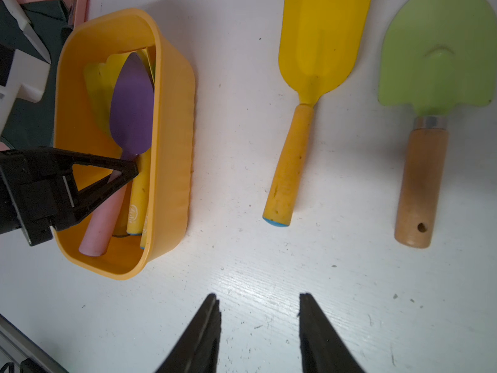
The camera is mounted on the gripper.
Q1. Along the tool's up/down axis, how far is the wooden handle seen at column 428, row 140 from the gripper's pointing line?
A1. Up 4.9 centimetres.

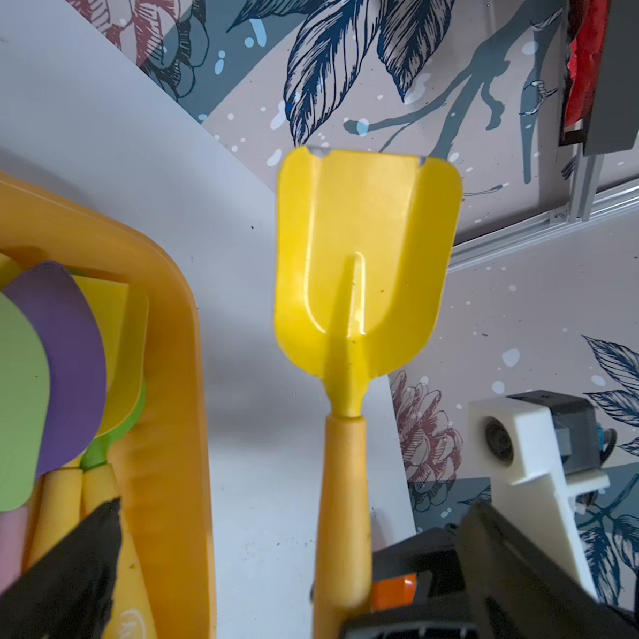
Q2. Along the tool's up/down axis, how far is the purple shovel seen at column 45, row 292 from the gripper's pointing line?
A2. Up 1.0 centimetres.

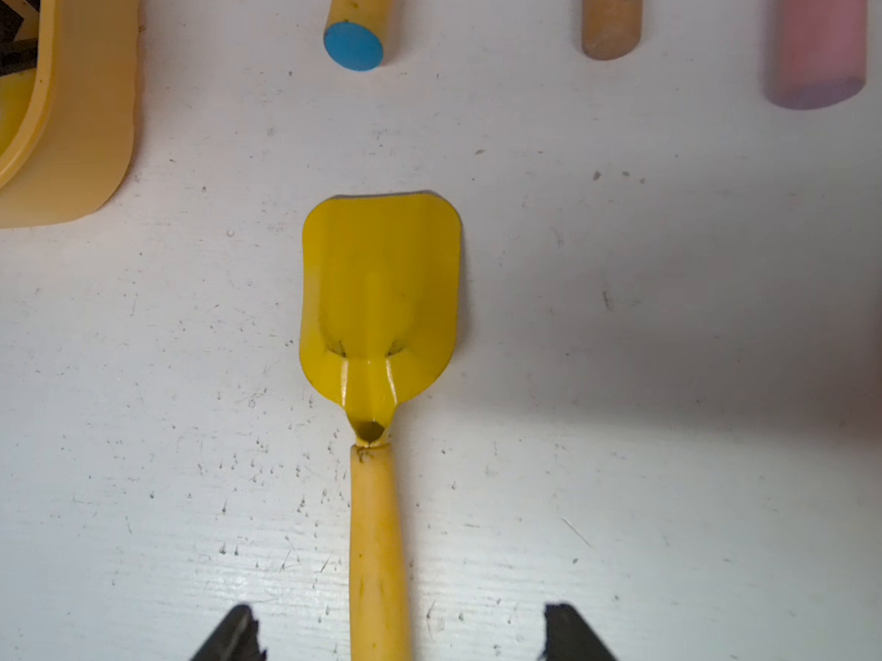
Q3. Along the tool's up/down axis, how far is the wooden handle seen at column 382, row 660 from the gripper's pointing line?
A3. Down 9.6 centimetres.

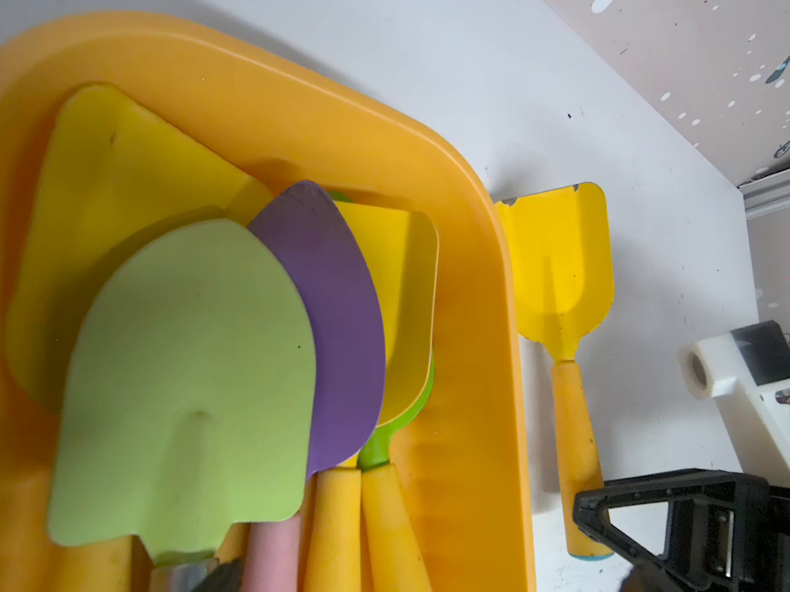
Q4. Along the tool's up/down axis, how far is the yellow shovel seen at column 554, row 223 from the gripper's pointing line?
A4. Up 2.2 centimetres.

